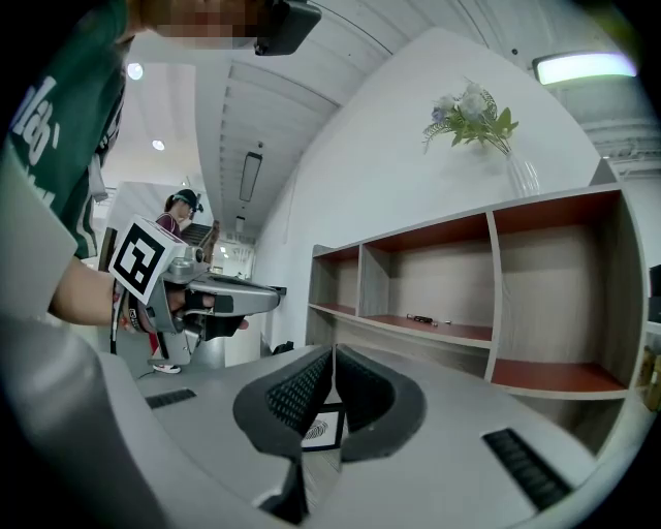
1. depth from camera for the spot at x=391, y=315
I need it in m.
0.495 meters
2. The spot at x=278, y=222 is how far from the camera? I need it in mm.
2632 millimeters
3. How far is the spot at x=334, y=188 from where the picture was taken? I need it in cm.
111.6 centimeters
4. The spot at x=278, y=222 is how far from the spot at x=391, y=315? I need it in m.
2.589 meters
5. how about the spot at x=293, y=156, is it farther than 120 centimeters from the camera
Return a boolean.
true
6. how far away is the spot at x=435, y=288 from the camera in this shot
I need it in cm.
39.8 centimeters
